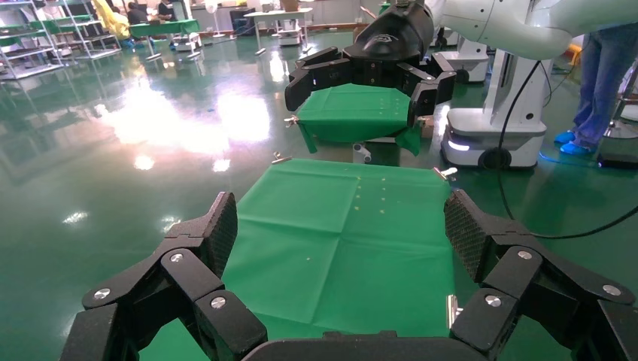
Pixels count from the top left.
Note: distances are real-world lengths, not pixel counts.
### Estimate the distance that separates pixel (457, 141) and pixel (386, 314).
Approx. 235.6 centimetres

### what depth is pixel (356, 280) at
Approx. 73.5 centimetres

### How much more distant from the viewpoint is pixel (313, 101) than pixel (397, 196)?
Approx. 98.8 centimetres

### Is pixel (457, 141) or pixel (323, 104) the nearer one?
Pixel (323, 104)

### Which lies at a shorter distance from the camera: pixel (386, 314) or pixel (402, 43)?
Pixel (402, 43)

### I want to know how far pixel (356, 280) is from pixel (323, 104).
Approx. 142.2 centimetres

